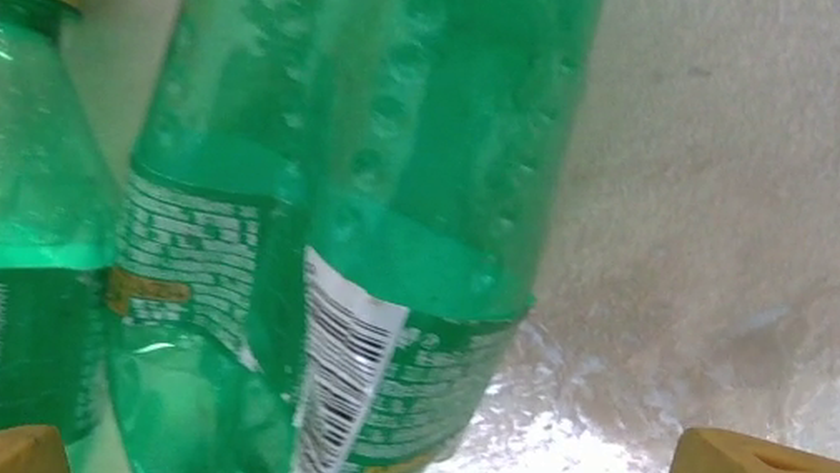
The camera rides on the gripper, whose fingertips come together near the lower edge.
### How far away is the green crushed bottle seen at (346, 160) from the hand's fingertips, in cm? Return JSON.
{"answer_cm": 4}

